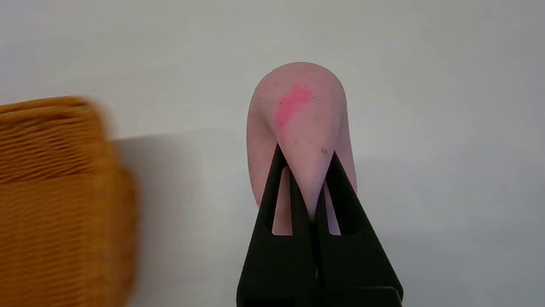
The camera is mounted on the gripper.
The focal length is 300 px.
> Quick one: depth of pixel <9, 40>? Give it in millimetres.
342 mm
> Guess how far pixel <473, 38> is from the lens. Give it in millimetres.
275 mm
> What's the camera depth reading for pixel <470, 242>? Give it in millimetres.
235 mm
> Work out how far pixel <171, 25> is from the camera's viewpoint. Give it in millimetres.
320 mm
